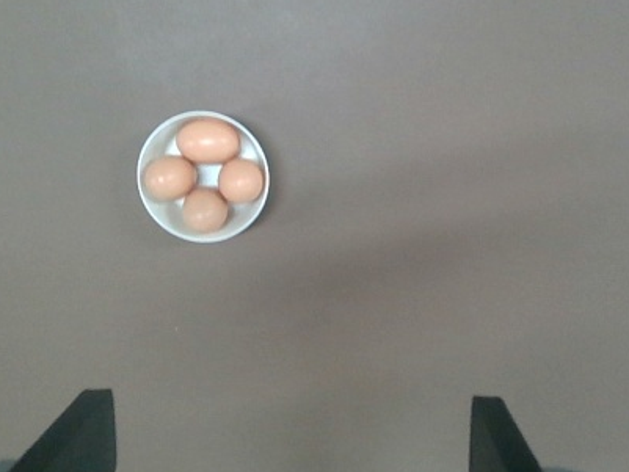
Input: From where this photo was taken, how far away is the point at (x=361, y=356)?
A) 64.2 cm B) 14.3 cm C) 6.7 cm D) 30.3 cm
Output: A
Input: From the camera's point of view, which is nearer: the point at (x=25, y=405) or the point at (x=328, y=22)?
A) the point at (x=25, y=405) B) the point at (x=328, y=22)
Output: B
Input: Depth of the point at (x=278, y=39) from the viewer?
A) 56.3 cm B) 204.0 cm C) 107.1 cm D) 388.4 cm
Output: A
Input: Under 30 cm from the camera, the point at (x=182, y=234)?
A) No B) Yes
Output: A
Input: Depth of the point at (x=7, y=399) from the viewer?
A) 140.9 cm B) 31.4 cm C) 66.5 cm
Output: C
Input: What's the range from the camera to the point at (x=589, y=156)?
A) 58.3 cm B) 207.7 cm C) 30.9 cm D) 110.0 cm
Output: A
